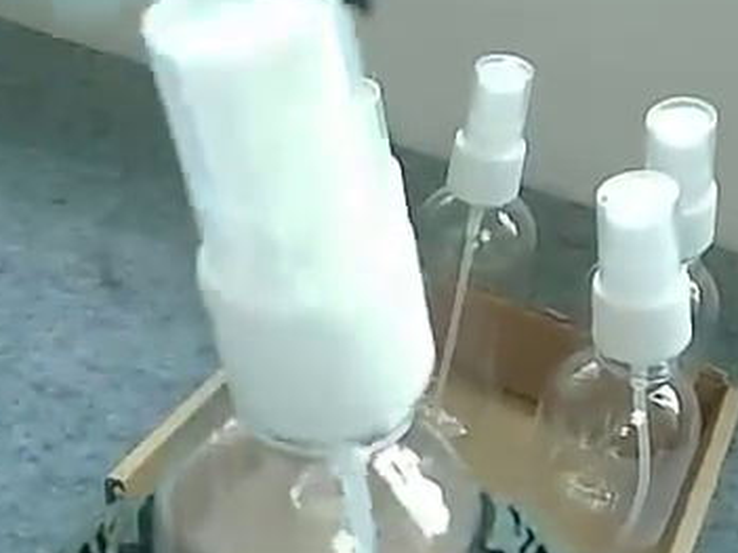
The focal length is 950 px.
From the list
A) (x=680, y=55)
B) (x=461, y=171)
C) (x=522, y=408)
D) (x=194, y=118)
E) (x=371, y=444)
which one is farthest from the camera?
(x=680, y=55)

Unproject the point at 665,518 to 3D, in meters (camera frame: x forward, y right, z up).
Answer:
(0.276, 0.087, -0.071)

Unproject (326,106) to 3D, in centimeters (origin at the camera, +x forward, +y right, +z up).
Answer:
(8.3, -0.4, 1.5)

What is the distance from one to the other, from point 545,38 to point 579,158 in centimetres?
6.4

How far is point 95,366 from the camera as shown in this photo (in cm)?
36.9

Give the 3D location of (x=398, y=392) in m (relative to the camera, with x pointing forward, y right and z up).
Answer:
(0.101, 0.003, -0.012)

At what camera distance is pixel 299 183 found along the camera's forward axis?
0.278 ft

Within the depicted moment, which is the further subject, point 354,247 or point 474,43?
point 474,43

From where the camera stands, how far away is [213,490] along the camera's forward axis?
0.359 ft

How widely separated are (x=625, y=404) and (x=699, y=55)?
0.26m

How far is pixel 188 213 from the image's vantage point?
1.541 ft

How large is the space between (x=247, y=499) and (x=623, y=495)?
0.580 feet

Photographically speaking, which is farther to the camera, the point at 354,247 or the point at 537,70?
the point at 537,70

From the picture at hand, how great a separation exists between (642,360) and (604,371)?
0.043 ft

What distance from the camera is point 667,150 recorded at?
0.25 metres

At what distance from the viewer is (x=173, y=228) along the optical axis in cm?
45.7

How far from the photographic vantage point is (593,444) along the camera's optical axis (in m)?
0.25

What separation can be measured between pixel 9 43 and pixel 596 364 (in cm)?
51.5

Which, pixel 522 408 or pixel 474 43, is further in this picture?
pixel 474 43

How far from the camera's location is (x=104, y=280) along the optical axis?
0.42 m

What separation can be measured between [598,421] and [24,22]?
53.7cm

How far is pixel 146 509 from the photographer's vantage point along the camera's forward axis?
0.391 ft

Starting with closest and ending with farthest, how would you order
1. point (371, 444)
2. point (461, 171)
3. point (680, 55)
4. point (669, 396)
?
point (371, 444), point (669, 396), point (461, 171), point (680, 55)
